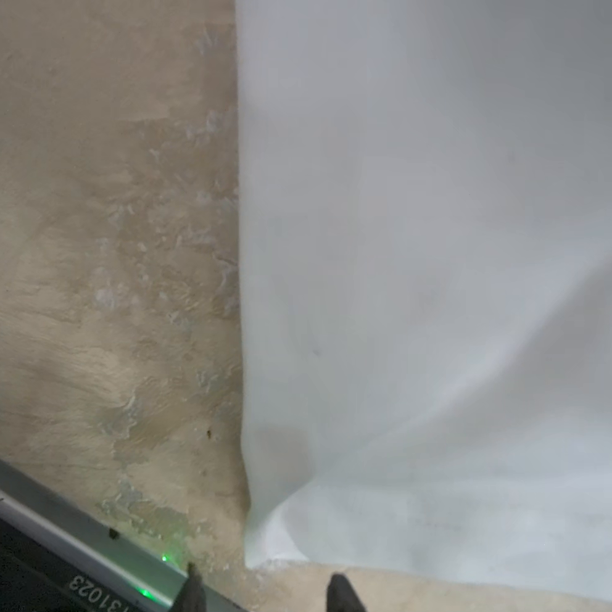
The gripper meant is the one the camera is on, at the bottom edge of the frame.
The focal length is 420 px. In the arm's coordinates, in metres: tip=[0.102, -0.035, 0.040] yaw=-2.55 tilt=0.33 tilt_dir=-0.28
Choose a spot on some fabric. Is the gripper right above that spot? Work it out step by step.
Fabric: at (561, 213)
Spot straight below the gripper: (289, 508)
Offset right in the picture ≈ 0.062 m
Offset up in the picture ≈ 0.080 m
Picture right, in the arm's axes = (cos(yaw), sin(yaw)) = (cos(-2.55), sin(-2.55)) = (-0.830, -0.558)
Picture up, in the arm's axes = (-sin(yaw), cos(yaw)) = (0.558, -0.830)
Move = offset right × picture right + offset up × picture up = 0.062 × (-0.830, -0.558) + 0.080 × (0.558, -0.830) = (-0.007, -0.101) m
Goal = tip + move = (0.102, -0.035) + (-0.007, -0.101) = (0.095, -0.136) m
Distance to move = √((-0.007)² + (-0.101)²) = 0.101 m
Lined up (within 0.02 m)? 0.101 ≥ 0.02, so no
